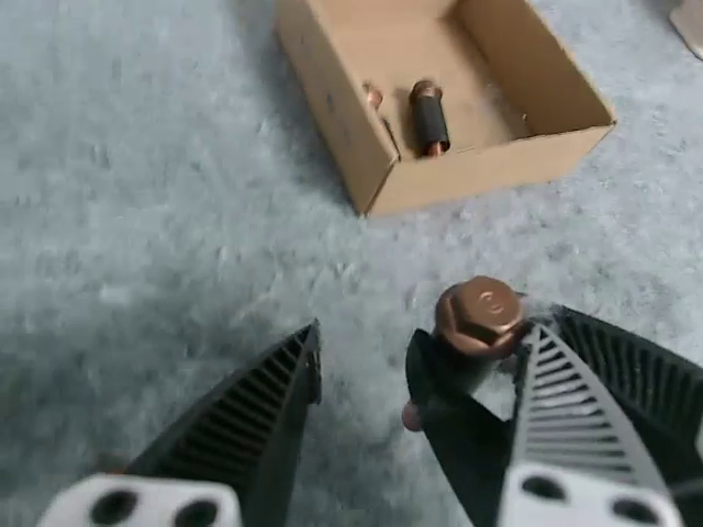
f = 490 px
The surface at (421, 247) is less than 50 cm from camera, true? yep
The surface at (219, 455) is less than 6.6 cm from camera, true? nope
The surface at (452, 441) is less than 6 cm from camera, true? nope
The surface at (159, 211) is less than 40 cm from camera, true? yep
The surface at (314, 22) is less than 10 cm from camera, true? nope
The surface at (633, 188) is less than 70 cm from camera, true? yep
